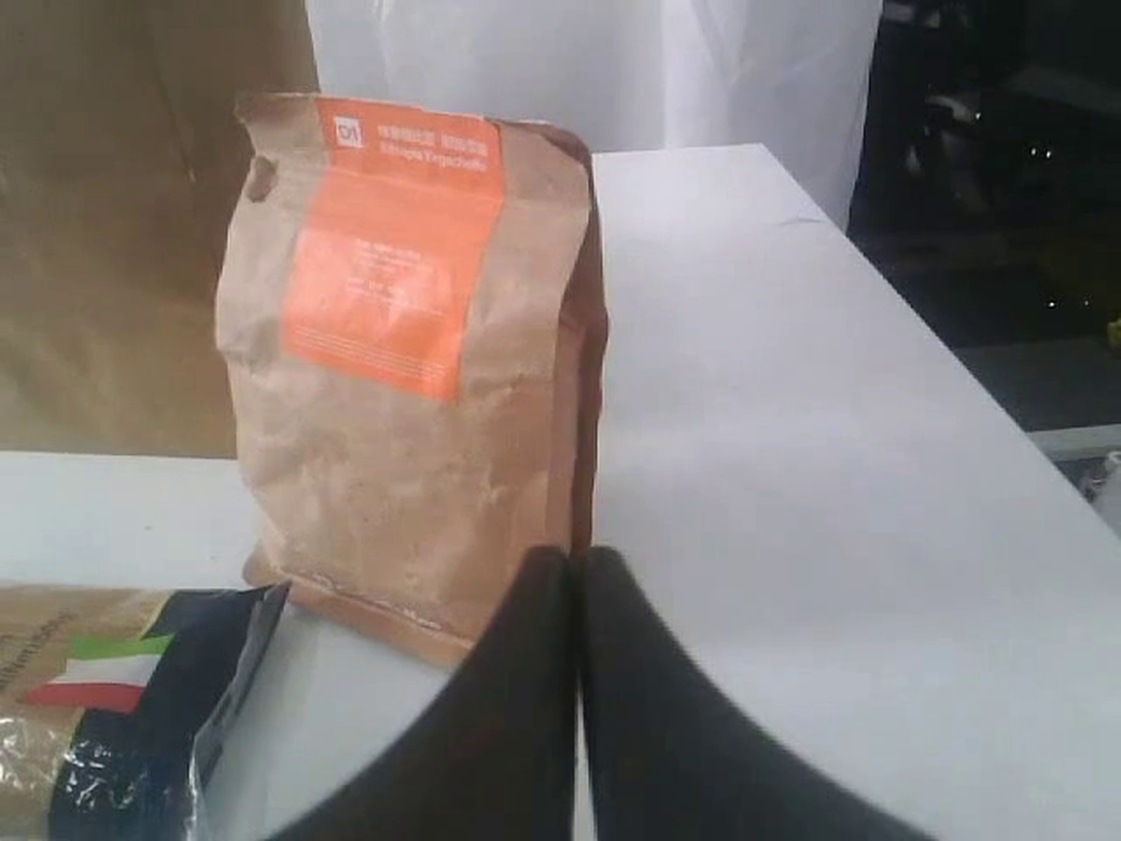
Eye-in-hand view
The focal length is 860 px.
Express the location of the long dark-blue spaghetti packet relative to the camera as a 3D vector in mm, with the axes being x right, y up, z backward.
(-147, -101, -295)
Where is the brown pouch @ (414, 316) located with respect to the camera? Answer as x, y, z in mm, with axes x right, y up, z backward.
(-44, 21, -266)
